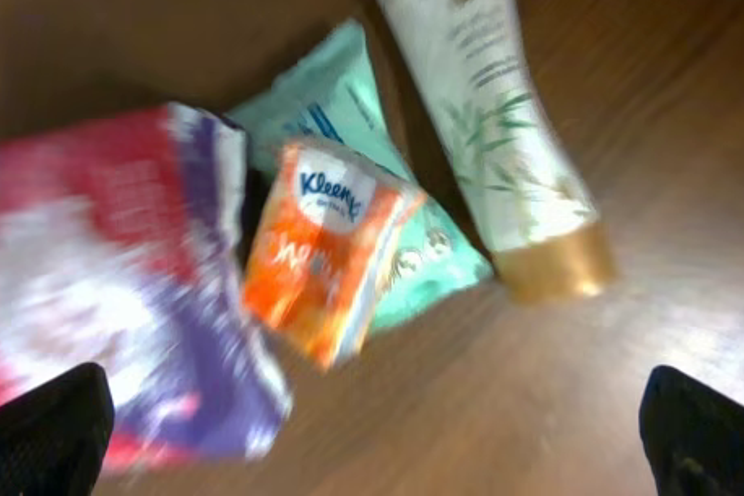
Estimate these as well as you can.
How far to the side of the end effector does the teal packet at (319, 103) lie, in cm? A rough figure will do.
left by 2 centimetres
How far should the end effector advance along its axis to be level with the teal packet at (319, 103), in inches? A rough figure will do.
6 inches
